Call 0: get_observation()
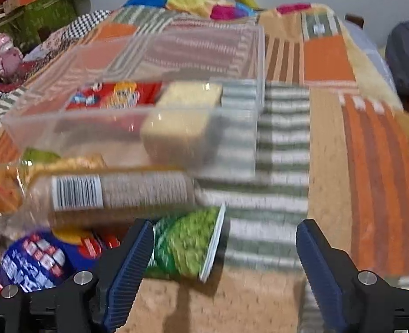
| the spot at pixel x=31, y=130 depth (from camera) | 21 cm |
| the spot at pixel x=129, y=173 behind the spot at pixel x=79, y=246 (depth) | 3 cm |
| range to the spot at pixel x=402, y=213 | 16 cm |
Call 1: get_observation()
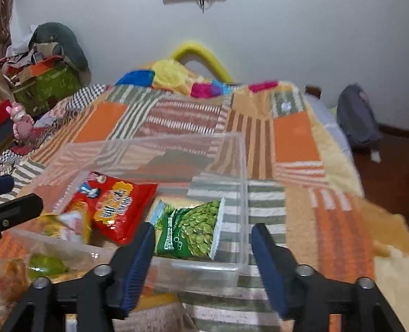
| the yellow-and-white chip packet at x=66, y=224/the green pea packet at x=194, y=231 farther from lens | the yellow-and-white chip packet |
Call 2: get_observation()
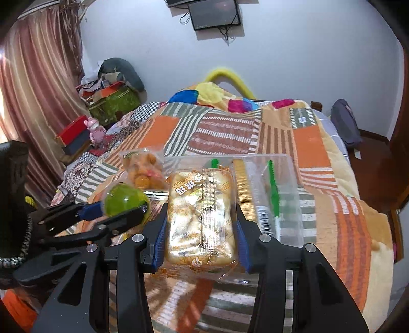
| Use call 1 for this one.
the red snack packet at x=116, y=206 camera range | 24 cm |
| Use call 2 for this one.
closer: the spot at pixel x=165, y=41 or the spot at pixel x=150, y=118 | the spot at pixel x=150, y=118 |
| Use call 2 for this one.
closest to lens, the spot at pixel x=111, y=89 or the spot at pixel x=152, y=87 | the spot at pixel x=111, y=89 |
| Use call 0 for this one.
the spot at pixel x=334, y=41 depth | 49 cm |
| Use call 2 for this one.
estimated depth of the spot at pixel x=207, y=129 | 49 cm |
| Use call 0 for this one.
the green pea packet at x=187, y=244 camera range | 16 cm |
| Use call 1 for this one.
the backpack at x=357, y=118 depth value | 113 cm |
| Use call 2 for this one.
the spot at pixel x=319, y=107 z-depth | 60 cm |
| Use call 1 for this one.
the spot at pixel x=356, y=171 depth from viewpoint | 39 cm |
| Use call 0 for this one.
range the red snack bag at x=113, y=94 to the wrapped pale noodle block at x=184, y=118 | 15 cm |
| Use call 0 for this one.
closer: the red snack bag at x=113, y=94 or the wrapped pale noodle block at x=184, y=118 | the wrapped pale noodle block |
